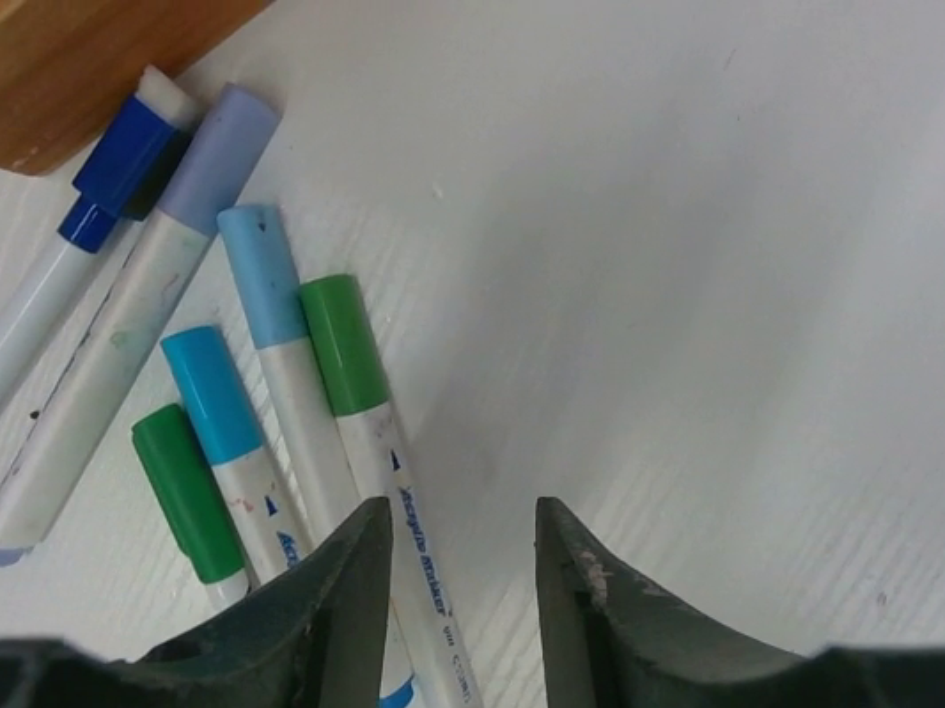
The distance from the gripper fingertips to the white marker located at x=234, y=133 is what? That's about 0.09m.
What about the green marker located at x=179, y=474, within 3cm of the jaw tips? Nope.
